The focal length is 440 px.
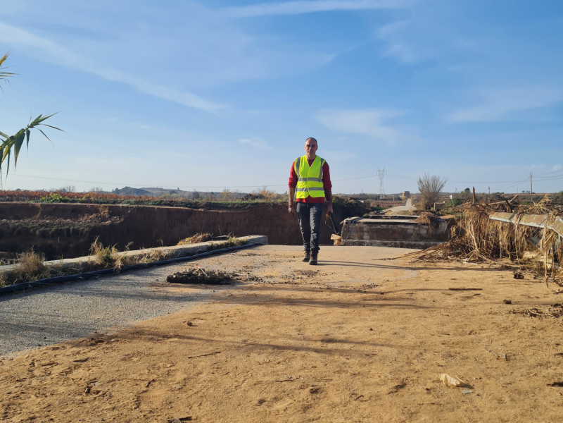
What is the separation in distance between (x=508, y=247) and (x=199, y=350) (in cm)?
606

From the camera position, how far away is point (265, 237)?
11938 millimetres

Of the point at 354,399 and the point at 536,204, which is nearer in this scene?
the point at 354,399

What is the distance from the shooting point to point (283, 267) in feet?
22.9

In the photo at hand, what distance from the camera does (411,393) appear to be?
2232 millimetres

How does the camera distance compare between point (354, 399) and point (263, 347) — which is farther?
point (263, 347)

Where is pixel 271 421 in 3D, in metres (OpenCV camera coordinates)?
(-0.05, 0.96, 2.01)

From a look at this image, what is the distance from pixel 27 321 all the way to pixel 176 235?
2252 cm

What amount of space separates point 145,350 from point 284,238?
75.4 ft

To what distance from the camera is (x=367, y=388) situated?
7.55 feet

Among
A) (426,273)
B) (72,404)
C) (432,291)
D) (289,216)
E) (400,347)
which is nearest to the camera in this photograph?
(72,404)

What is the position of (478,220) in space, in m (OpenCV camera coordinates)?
(3.45, 0.15, 7.64)

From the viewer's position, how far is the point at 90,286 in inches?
207

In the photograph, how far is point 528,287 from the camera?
475cm

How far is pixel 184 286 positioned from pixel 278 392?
3.32 meters

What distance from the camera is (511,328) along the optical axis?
10.7 ft

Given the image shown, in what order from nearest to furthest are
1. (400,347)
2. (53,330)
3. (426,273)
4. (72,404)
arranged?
(72,404), (400,347), (53,330), (426,273)

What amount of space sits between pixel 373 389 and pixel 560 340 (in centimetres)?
153

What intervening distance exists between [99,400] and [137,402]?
0.20 m

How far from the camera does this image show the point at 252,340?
3152mm

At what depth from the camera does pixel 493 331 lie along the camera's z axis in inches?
126

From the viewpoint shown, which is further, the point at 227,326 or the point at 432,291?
the point at 432,291

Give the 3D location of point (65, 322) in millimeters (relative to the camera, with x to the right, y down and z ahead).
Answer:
(-1828, 936, 3693)
